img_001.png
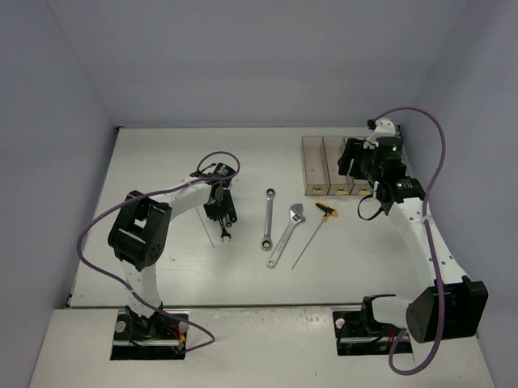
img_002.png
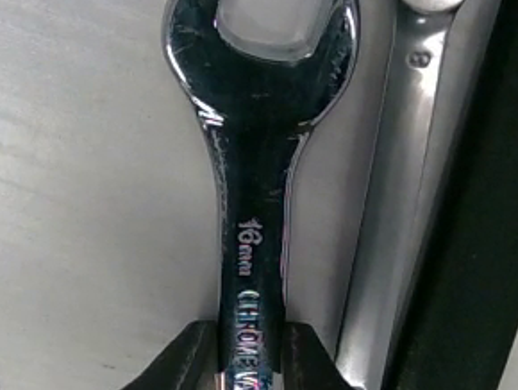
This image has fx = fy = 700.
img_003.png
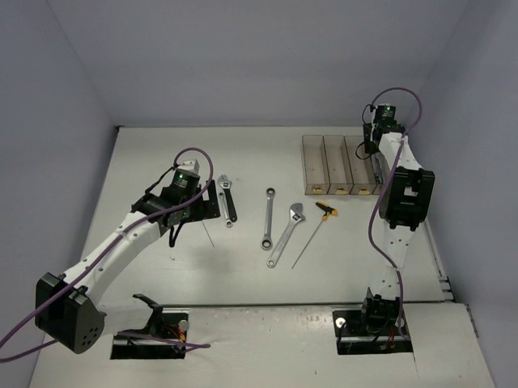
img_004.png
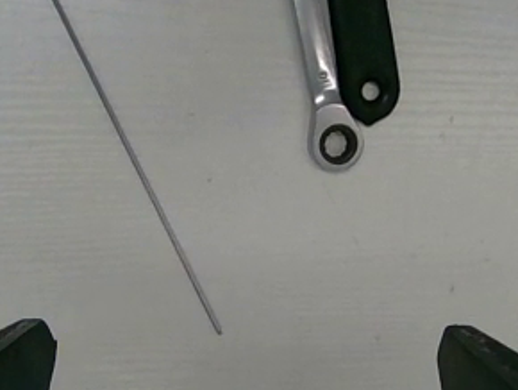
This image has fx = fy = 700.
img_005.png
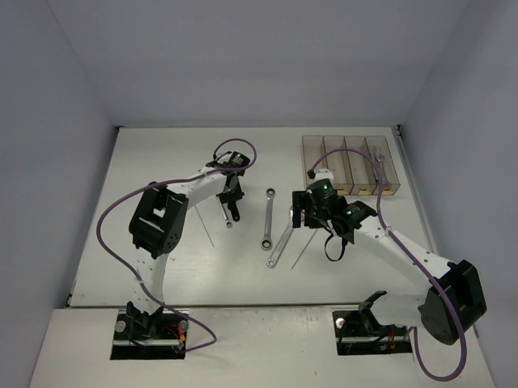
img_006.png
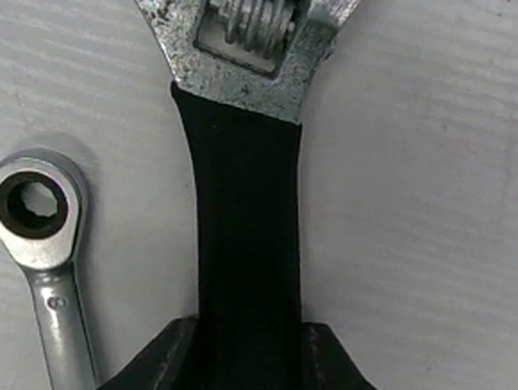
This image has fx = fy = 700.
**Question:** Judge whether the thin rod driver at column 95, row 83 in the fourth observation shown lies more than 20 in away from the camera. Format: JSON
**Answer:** {"estimate": false}

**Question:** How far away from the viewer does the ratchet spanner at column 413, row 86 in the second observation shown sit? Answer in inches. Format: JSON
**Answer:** {"estimate_in": 4.8}

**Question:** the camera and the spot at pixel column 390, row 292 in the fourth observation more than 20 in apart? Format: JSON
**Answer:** {"estimate": false}

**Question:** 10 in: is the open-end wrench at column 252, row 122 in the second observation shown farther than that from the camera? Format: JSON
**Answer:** {"estimate": false}

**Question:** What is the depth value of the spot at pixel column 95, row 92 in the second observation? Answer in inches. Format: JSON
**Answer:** {"estimate_in": 4.9}

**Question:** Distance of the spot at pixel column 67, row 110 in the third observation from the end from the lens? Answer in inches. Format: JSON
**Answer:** {"estimate_in": 10.4}

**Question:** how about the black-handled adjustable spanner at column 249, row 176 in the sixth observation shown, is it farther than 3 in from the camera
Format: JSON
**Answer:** {"estimate": true}

